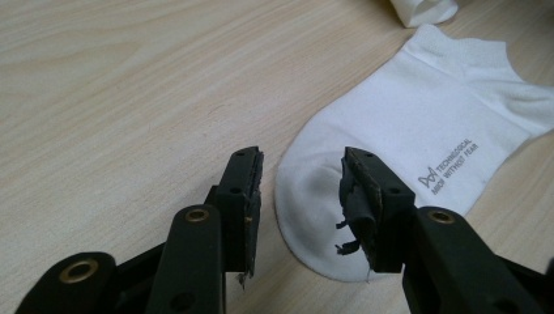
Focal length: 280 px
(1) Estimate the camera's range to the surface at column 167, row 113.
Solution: approximately 13.4 centimeters
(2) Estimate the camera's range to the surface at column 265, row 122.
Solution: approximately 14.0 centimeters
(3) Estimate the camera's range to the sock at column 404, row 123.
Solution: approximately 14.7 centimeters
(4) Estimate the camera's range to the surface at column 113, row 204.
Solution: approximately 11.2 centimeters
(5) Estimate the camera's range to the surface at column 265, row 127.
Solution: approximately 13.8 centimeters
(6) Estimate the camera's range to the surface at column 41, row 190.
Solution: approximately 11.0 centimeters
